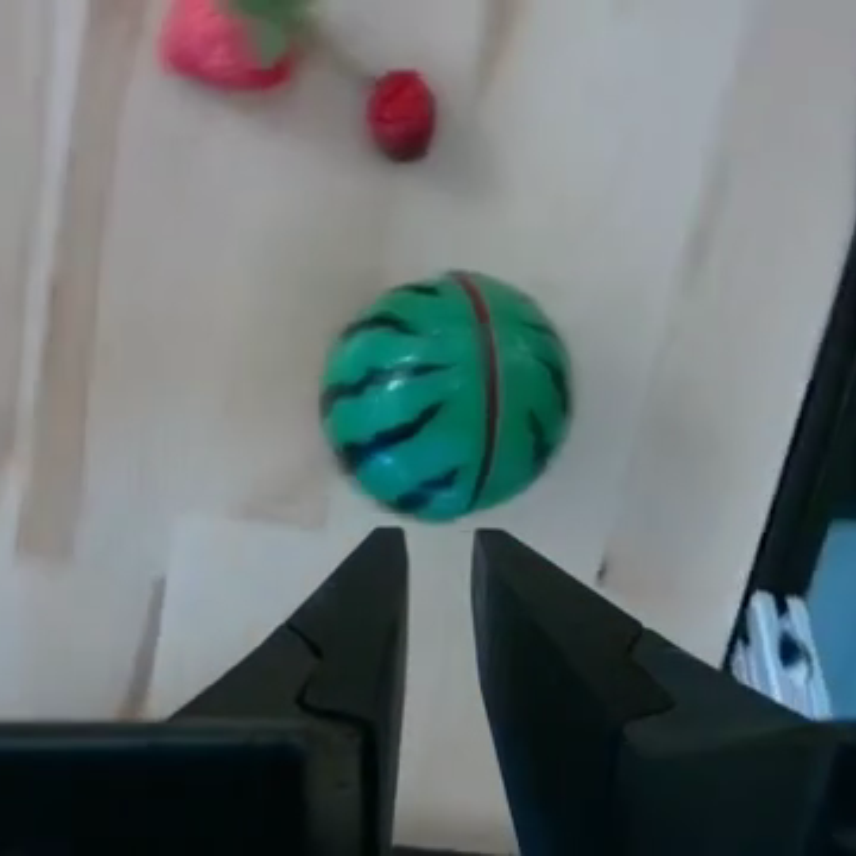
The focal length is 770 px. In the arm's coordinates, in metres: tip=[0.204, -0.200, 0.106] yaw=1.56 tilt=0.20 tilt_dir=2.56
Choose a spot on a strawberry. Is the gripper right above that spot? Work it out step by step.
Strawberry: at (229, 39)
Going straight down, the gripper lands at: (398, 472)
Error right in the image ≈ -0.036 m
Error up in the image ≈ 0.095 m
Image right, in the arm's axes = (cos(yaw), sin(yaw)) = (cos(1.56), sin(1.56)) = (0.011, 1.000)
Image up, in the arm's axes = (-sin(yaw), cos(yaw)) = (-1.000, 0.011)
Move = error right × image right + error up × image up = -0.036 × (0.011, 1.000) + 0.095 × (-1.000, 0.011) = (-0.095, -0.035) m
Goal = tip + move = (0.204, -0.200) + (-0.095, -0.035) = (0.109, -0.235) m
Length of the move = √((-0.095)² + (-0.035)²) = 0.101 m
Lined up (within 0.02 m)? 0.101 ≥ 0.02, so no
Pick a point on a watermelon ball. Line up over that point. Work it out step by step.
Watermelon ball: at (445, 395)
Going straight down, the gripper lands at: (398, 472)
Error right in the image ≈ 0.010 m
Error up in the image ≈ 0.017 m
Image right, in the arm's axes = (cos(yaw), sin(yaw)) = (cos(1.56), sin(1.56)) = (0.011, 1.000)
Image up, in the arm's axes = (-sin(yaw), cos(yaw)) = (-1.000, 0.011)
Move = error right × image right + error up × image up = 0.010 × (0.011, 1.000) + 0.017 × (-1.000, 0.011) = (-0.017, 0.010) m
Goal = tip + move = (0.204, -0.200) + (-0.017, 0.010) = (0.187, -0.190) m
Length of the move = √((-0.017)² + 0.010²) = 0.01972 m
Lined up already (within 0.02 m)? 0.01972 < 0.02, so yes
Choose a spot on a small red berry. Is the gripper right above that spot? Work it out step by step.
Small red berry: at (400, 108)
Going straight down, the gripper lands at: (398, 472)
Error right in the image ≈ 0.004 m
Error up in the image ≈ 0.084 m
Image right, in the arm's axes = (cos(yaw), sin(yaw)) = (cos(1.56), sin(1.56)) = (0.011, 1.000)
Image up, in the arm's axes = (-sin(yaw), cos(yaw)) = (-1.000, 0.011)
Move = error right × image right + error up × image up = 0.004 × (0.011, 1.000) + 0.084 × (-1.000, 0.011) = (-0.084, 0.005) m
Goal = tip + move = (0.204, -0.200) + (-0.084, 0.005) = (0.120, -0.195) m
Length of the move = √((-0.084)² + 0.005²) = 0.084 m
Lined up (within 0.02 m)? 0.084 ≥ 0.02, so no
